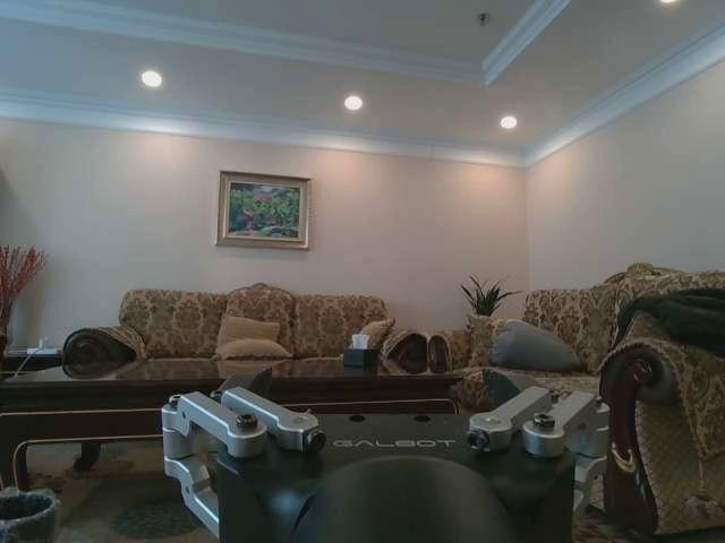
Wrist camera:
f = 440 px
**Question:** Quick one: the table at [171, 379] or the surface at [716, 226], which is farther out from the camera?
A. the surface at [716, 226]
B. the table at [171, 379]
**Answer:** A. the surface at [716, 226]

